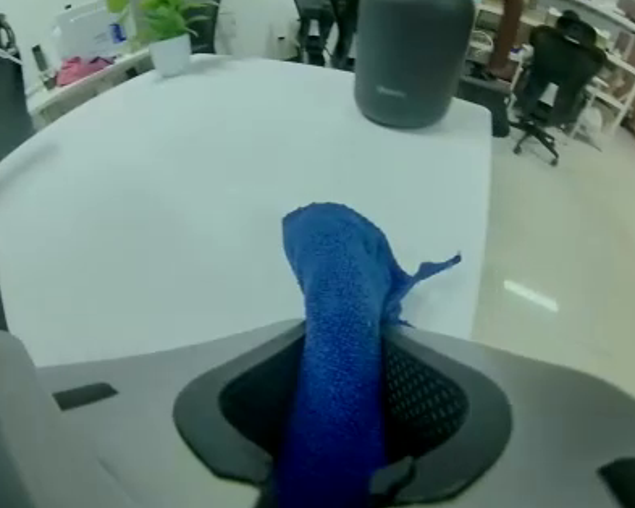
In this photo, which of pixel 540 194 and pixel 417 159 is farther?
pixel 540 194

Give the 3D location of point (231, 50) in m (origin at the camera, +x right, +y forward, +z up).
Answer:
(-0.922, 1.854, 1.925)

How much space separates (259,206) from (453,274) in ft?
0.51

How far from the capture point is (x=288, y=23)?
210.4 cm

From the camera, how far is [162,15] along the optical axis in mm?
306

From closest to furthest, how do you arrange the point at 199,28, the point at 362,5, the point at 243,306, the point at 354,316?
the point at 354,316 → the point at 243,306 → the point at 362,5 → the point at 199,28

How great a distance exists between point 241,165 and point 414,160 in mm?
176

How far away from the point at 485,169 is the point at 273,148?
233 mm

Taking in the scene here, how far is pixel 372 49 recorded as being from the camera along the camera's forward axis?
0.20 m

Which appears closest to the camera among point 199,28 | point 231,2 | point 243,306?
point 243,306

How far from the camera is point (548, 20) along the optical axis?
1.02 meters

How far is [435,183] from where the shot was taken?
204mm

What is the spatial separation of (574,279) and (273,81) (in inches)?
63.55

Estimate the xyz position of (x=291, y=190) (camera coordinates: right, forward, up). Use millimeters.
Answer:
(-23, 205, 54)

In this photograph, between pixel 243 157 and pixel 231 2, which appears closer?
pixel 243 157

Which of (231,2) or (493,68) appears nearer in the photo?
(493,68)

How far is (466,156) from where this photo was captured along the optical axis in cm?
22.8

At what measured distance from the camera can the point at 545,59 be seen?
2.850ft

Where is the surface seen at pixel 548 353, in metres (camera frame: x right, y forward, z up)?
(0.958, 0.776, -0.487)

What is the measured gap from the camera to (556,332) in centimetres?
80.9

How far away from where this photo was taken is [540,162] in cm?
139.6

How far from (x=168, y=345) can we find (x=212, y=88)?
42.8cm

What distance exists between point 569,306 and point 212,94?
1.59m
